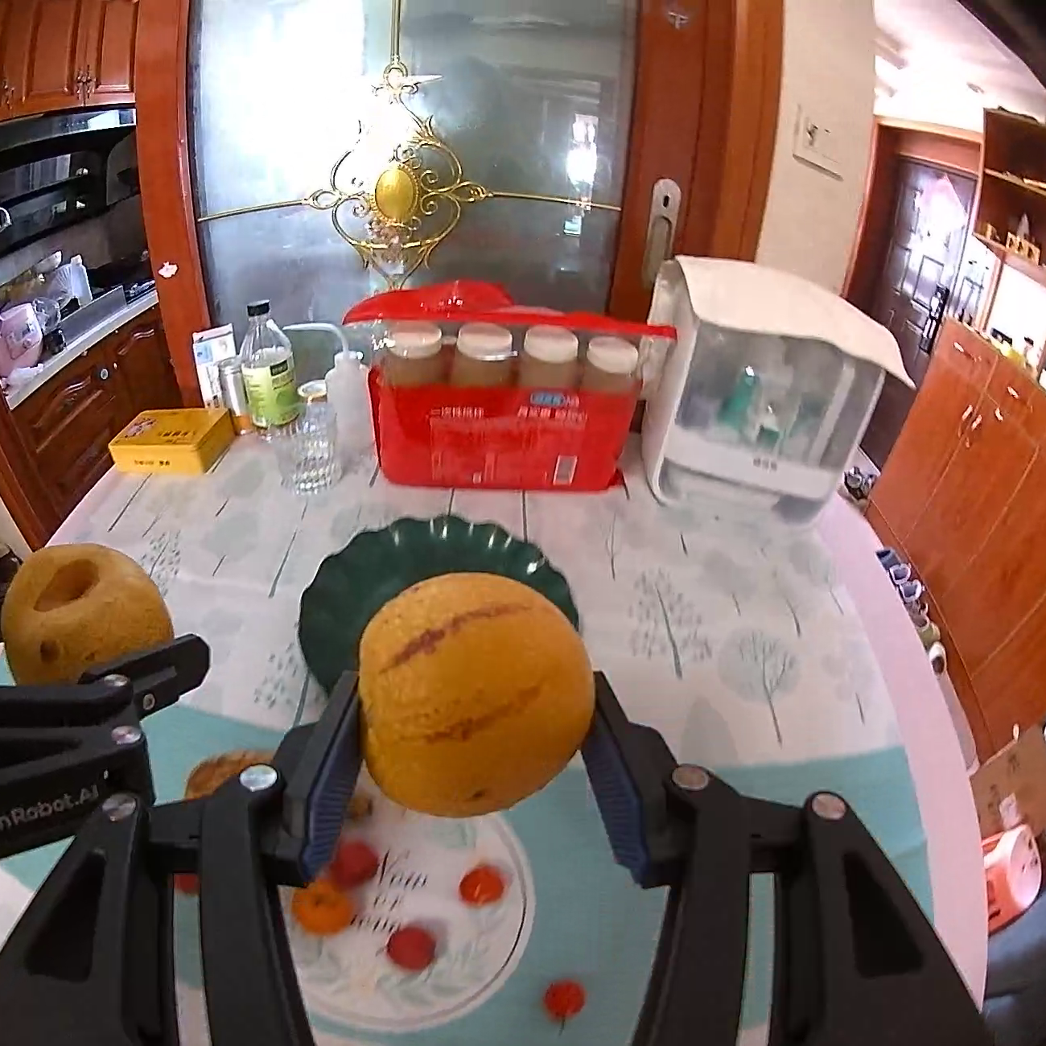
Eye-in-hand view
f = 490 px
Input: What's the camera's distance to the orange-yellow striped melon at pixel (477, 695)?
Output: It's 3.7 inches away.
Input: Ignore everything else; how wide is the orange-yellow striped melon at pixel (477, 695)?
Output: I'd put it at 2.0 inches.
Input: Guess how far the dark green scalloped plate is from the lens.
Output: The depth is 18.6 inches.
Input: How far does the camera sit from the white appliance at pixel (763, 401)?
Output: I'd estimate 18.1 inches.
